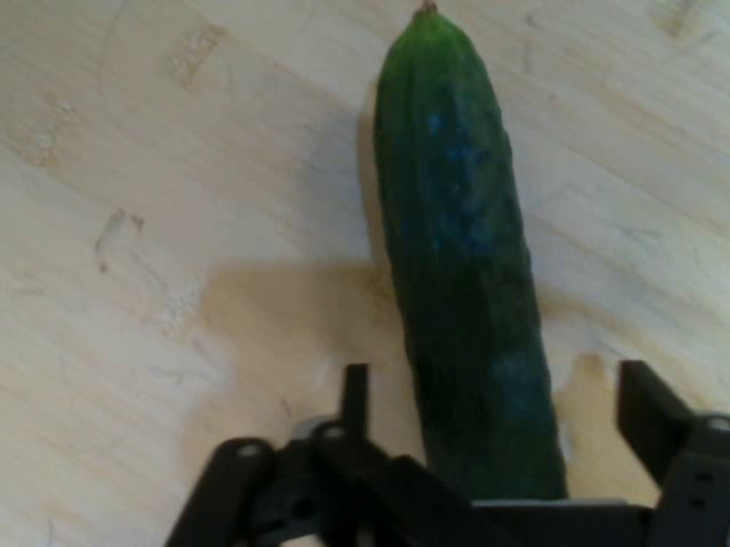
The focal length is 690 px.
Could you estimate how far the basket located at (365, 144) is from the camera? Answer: Not in view.
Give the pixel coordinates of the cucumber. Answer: (467, 284)
